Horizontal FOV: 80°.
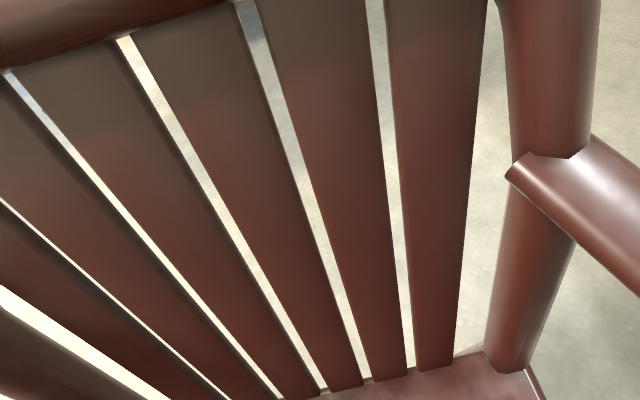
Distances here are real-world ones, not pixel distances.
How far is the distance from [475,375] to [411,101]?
305 mm

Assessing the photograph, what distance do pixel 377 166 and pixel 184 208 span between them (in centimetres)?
11.2

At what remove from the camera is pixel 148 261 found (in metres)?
0.239

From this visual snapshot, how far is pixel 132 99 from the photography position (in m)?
0.172

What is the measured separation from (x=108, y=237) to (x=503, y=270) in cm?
26.9

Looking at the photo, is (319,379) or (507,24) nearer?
(507,24)

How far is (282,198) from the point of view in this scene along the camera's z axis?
219 millimetres

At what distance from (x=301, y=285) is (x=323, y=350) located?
0.095 meters

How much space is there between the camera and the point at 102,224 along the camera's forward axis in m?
0.216

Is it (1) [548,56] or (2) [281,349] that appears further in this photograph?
(2) [281,349]

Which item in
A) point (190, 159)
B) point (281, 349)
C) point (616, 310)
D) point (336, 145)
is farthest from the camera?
point (190, 159)

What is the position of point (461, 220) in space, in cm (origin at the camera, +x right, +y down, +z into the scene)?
(9.3, 1.3, 24.9)

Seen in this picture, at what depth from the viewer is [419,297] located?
0.981 ft

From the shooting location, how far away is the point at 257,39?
1674mm

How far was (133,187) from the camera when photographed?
0.202 meters

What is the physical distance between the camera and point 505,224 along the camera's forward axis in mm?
259

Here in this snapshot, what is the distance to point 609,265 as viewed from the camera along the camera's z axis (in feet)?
0.599

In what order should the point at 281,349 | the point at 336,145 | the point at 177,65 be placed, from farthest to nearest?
the point at 281,349 → the point at 336,145 → the point at 177,65

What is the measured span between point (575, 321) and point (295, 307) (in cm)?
72.8

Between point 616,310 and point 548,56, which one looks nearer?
point 548,56

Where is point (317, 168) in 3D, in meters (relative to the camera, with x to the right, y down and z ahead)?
(-0.001, -0.017, 0.209)

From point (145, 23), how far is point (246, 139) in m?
0.066

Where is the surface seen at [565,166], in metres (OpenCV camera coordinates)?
(0.128, -0.017, 0.197)
